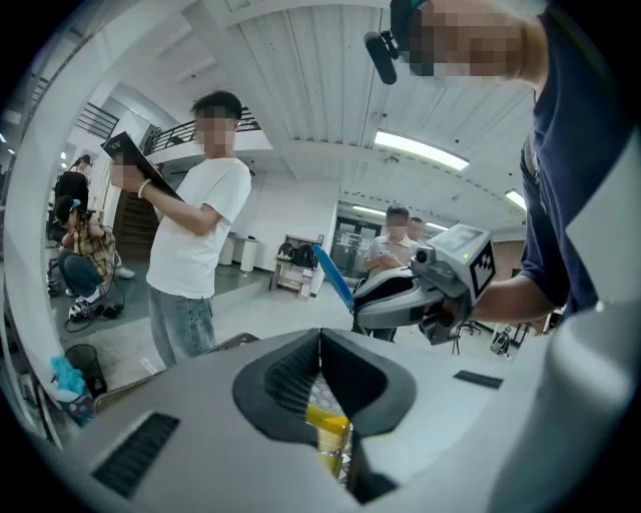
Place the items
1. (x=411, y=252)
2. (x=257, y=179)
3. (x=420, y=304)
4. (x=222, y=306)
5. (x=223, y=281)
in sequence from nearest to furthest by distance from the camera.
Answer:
(x=420, y=304) → (x=411, y=252) → (x=222, y=306) → (x=223, y=281) → (x=257, y=179)

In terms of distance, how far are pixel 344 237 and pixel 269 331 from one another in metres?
3.773

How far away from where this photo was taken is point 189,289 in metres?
0.463

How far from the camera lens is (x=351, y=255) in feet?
15.790

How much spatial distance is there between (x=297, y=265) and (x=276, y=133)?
2.377 metres

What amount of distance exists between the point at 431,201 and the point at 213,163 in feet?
13.844

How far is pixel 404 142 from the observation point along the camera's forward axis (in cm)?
131.0

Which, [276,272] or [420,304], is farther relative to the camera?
[276,272]

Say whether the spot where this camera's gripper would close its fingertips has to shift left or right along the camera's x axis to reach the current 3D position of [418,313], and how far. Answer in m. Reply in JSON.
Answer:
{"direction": "right", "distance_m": 0.099}

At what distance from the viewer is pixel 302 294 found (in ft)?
10.316

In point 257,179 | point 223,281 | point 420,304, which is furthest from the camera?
point 257,179

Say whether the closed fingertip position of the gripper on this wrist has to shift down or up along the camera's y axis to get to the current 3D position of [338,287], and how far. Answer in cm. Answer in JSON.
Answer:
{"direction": "up", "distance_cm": 2.4}

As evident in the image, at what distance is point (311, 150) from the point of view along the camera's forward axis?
7.275 ft

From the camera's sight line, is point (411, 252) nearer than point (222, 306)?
Yes

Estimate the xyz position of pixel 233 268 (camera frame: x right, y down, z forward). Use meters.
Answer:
(-1.924, 0.294, 3.079)

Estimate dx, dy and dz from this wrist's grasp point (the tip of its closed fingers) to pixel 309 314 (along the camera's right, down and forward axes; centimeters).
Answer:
(-19.6, 98.6, 242.7)

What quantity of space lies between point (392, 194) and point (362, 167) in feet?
4.171

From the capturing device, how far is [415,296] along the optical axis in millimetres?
152

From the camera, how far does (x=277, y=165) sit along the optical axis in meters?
3.075

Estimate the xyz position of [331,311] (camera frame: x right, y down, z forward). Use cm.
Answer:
(20.2, 110.7, 285.7)

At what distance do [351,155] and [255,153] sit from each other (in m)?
1.744

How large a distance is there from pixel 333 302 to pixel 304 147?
10.397 ft

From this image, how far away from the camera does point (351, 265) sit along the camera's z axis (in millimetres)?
4838

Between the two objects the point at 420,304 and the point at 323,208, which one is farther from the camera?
the point at 323,208

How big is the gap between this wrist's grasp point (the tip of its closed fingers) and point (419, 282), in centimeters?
13.5

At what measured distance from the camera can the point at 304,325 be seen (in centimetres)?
213.7

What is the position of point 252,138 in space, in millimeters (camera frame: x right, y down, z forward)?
(-1258, -2159, 2263)
